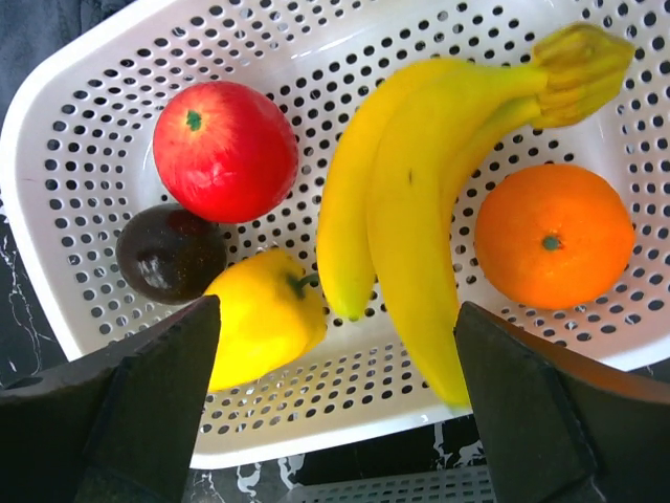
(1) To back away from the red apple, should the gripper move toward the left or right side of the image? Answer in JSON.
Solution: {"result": "right"}
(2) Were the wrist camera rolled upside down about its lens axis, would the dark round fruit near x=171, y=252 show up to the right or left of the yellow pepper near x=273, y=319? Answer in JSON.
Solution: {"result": "right"}
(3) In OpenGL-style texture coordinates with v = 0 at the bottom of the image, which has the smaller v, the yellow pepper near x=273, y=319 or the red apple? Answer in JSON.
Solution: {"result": "the yellow pepper"}
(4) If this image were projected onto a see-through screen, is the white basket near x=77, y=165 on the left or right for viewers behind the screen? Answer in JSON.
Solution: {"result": "right"}
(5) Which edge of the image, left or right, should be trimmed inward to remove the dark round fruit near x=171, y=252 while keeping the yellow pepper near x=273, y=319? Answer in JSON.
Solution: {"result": "left"}
